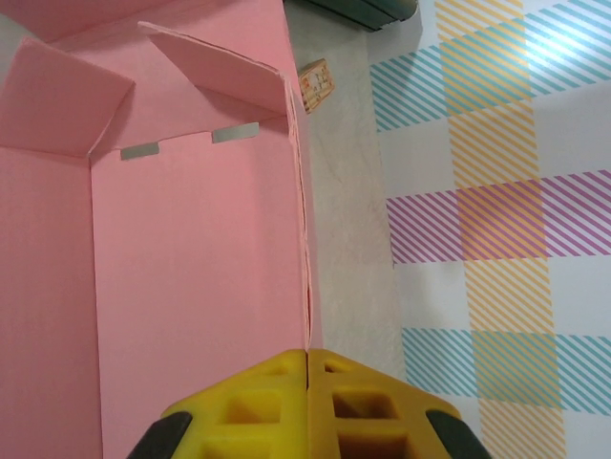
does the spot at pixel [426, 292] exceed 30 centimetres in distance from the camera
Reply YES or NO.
YES.

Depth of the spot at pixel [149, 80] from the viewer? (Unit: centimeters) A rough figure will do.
14 centimetres.

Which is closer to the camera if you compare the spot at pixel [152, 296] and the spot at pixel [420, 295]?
The spot at pixel [152, 296].

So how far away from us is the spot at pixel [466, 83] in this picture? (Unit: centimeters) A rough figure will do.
43 centimetres.

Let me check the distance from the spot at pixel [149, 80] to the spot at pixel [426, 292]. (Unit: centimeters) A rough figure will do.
42 centimetres.

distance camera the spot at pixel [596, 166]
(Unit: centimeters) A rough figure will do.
37 centimetres.

